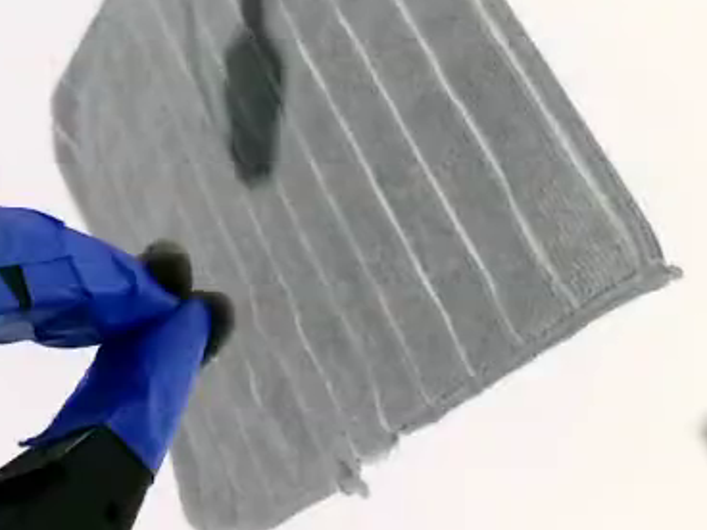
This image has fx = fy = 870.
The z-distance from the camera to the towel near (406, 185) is 328 millimetres.
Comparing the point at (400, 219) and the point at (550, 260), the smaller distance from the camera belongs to the point at (550, 260).
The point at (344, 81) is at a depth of 350 millimetres.
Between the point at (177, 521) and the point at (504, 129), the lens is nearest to the point at (504, 129).
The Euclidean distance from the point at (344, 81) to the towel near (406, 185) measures 54 millimetres.
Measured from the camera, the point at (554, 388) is 288 millimetres away.
